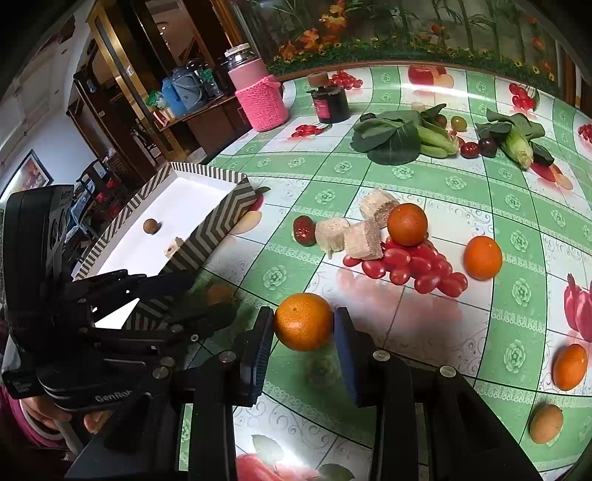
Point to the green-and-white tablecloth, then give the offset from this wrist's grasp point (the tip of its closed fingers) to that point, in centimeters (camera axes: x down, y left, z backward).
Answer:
(406, 177), offset (-11.6, -10.6, -7.8)

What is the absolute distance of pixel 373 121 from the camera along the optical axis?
0.785ft

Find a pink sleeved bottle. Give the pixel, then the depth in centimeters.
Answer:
(259,100), 33.8 centimeters

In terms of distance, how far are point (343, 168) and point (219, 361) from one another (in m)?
0.23

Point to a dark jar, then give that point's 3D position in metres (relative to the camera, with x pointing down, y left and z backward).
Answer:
(330, 103), at (-0.241, -0.045, -0.304)

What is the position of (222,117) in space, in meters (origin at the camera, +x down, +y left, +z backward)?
(-0.866, 0.498, -1.182)

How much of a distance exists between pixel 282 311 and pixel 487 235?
0.17 m

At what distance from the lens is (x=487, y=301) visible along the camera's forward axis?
0.12 m

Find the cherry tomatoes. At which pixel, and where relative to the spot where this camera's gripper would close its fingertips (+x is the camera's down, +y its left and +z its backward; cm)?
(418, 266), offset (-2.8, -8.3, -2.1)

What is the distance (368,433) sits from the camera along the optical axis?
0.323ft

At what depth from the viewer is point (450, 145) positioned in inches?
7.54

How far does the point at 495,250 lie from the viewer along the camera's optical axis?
0.364 ft

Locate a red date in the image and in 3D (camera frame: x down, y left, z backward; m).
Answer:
(304, 230), at (-0.020, -0.002, -0.184)

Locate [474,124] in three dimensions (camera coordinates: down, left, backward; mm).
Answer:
(-210, -277, -241)

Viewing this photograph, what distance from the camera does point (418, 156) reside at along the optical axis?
0.22 meters

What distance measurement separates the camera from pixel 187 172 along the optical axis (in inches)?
12.54

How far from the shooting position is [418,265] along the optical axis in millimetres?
151

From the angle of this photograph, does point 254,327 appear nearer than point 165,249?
Yes

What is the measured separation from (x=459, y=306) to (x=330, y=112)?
334mm

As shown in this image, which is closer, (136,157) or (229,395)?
(229,395)

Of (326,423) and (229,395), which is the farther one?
(326,423)

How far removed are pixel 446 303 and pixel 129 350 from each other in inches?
7.52
